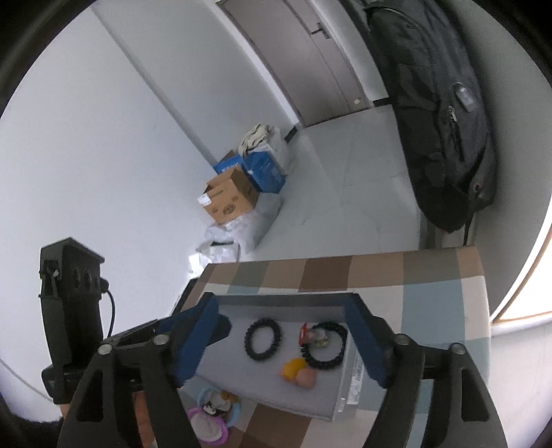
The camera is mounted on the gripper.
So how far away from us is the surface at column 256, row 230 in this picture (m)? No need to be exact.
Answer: 1.10
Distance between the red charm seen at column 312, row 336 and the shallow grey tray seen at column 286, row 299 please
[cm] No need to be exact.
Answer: 5
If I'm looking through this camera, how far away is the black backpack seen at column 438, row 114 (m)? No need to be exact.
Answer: 0.18
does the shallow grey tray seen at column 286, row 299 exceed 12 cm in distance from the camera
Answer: Yes
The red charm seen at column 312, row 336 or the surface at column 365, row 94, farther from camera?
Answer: surface at column 365, row 94
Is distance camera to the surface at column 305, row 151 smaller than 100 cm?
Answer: No
